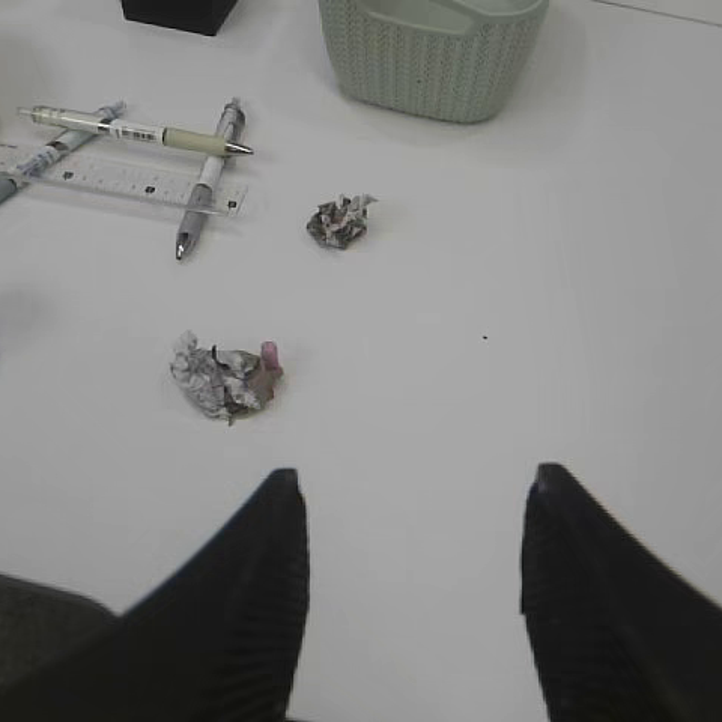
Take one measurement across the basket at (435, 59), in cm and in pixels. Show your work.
True size ~ 13.1 cm
Edges: (331, 61), (525, 61)
Size in the image = 525 - 331 = 194 px
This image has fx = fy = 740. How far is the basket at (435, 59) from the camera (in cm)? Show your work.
Distance from the camera = focal length * true size / size in the image = 740 * 13.1 / 194 = 50.0 cm
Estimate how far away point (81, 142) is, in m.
0.47
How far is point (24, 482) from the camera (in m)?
0.34
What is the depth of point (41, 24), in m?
0.55
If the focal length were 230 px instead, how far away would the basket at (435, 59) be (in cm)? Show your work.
Distance from the camera = focal length * true size / size in the image = 230 * 13.1 / 194 = 15.5 cm
